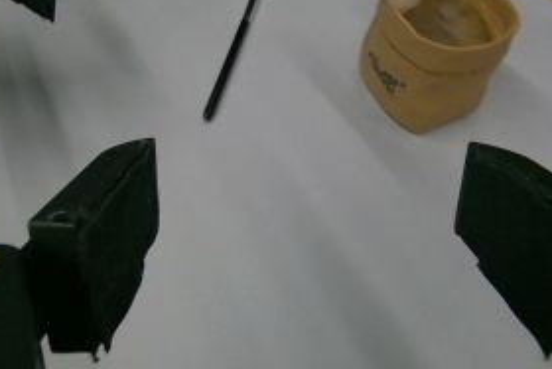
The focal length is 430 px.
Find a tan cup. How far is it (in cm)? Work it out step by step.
Location: (426, 68)
Opposite edges: (374, 15), (490, 76)
Apparent span = √((490 - 374)² + (76 - 15)²) = 131 px
Actual span ≈ 7.4 cm
Distance from the camera = focal length × actual span / apparent span = 430 × 7.4 / 131 = 24.3 cm
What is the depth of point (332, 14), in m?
0.36
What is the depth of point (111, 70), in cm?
33.6
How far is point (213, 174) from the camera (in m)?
0.27
